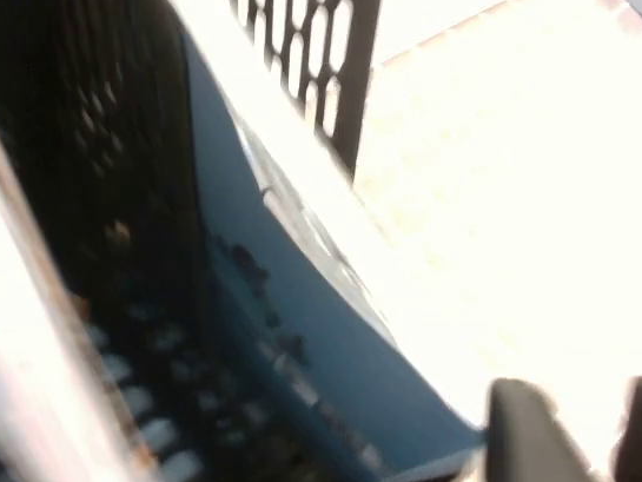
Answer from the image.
Question: Is the gap between the camera and pixel (525,277) smaller than 10 in?
Answer: no

Question: Is the gap between the camera and pixel (377,186) smaller than 54 in?
Answer: yes

Question: Is the gap between the camera and pixel (507,177) smaller than 13 in?
Answer: no

Question: Is the gap between the camera and pixel (528,447) smaller than 6 in?
Answer: yes

